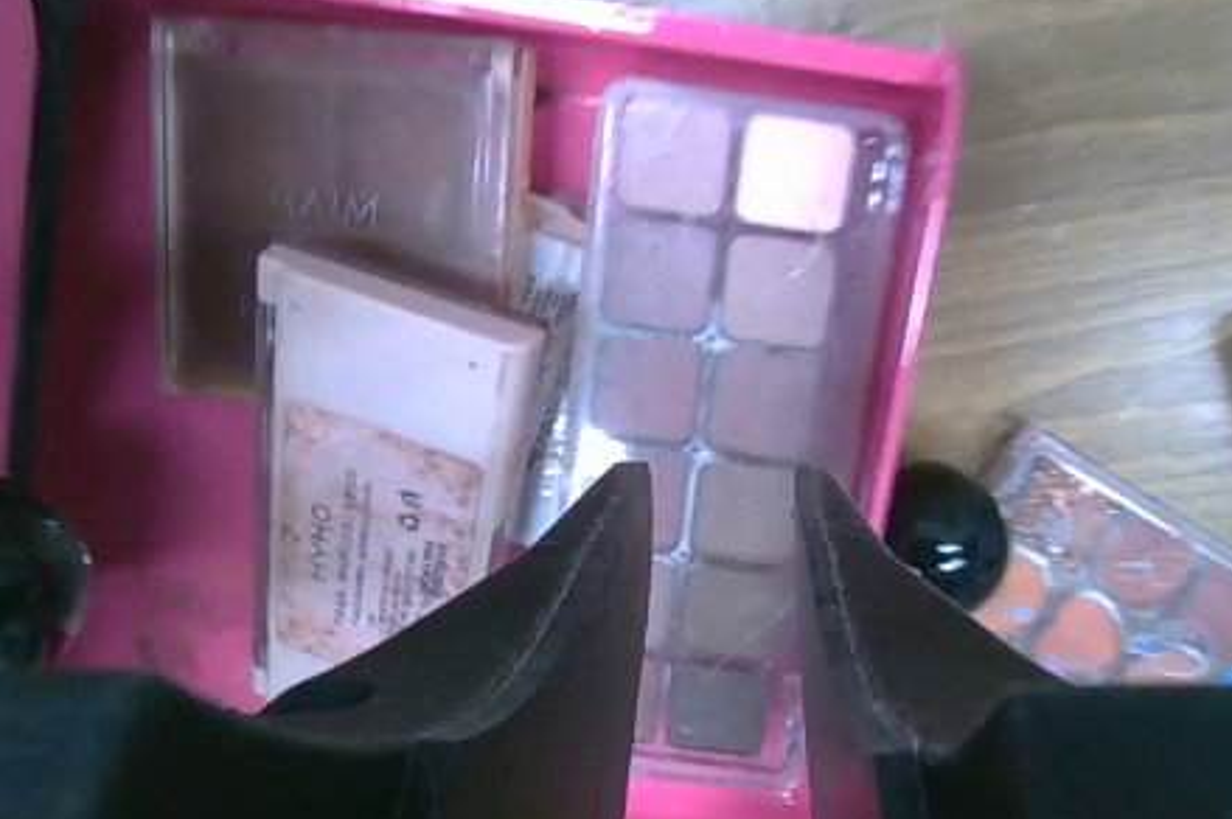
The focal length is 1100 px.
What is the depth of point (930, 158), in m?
0.18
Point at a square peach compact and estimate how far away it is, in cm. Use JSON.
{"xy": [745, 211], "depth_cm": 18.8}
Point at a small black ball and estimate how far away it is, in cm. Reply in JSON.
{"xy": [944, 528], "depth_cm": 19.4}
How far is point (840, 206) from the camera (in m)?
0.19
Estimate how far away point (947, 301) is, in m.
0.22
